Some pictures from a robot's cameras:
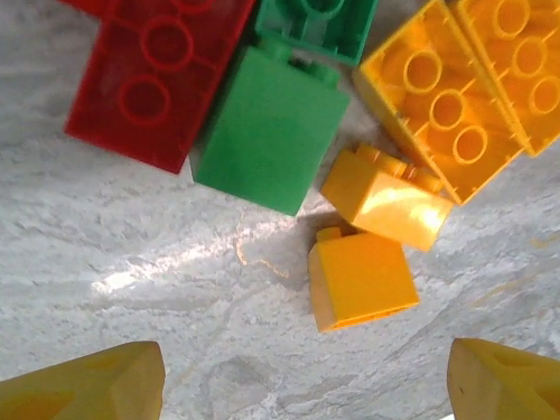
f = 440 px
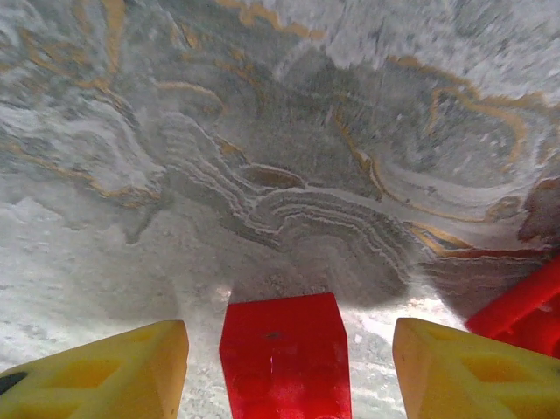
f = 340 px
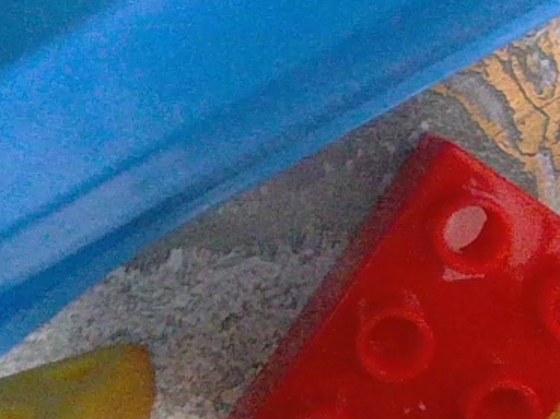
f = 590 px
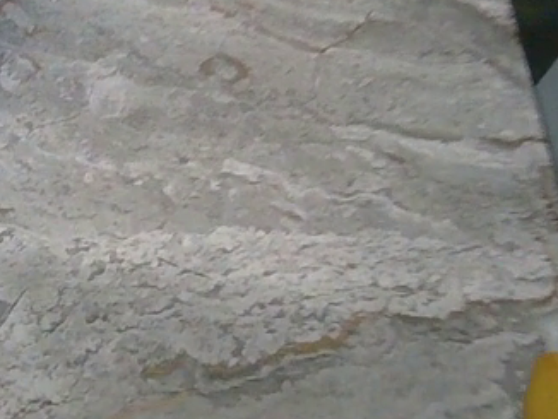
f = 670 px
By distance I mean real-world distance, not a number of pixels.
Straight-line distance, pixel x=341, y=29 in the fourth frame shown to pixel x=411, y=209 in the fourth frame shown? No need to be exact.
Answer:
7 cm
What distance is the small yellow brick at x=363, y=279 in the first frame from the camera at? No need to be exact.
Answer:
15 cm
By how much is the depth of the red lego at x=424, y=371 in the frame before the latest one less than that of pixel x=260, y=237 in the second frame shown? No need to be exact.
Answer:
2 cm
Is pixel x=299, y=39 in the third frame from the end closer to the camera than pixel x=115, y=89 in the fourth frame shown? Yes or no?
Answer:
Yes
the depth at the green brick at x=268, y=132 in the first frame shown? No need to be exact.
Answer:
12 cm
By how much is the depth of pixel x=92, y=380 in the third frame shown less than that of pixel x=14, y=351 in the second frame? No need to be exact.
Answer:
2 cm
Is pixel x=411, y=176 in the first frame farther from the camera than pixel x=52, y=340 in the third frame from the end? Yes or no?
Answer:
Yes
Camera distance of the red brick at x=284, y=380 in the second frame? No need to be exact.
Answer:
9 cm
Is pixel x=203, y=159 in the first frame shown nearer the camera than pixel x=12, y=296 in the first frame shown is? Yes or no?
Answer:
Yes
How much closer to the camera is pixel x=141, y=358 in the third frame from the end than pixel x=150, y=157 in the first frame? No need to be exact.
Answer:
5 cm
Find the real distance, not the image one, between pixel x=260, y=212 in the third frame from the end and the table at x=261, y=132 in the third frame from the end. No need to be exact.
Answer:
2 cm
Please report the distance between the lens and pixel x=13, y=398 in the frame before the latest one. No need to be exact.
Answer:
8 cm
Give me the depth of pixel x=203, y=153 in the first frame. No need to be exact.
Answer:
12 cm
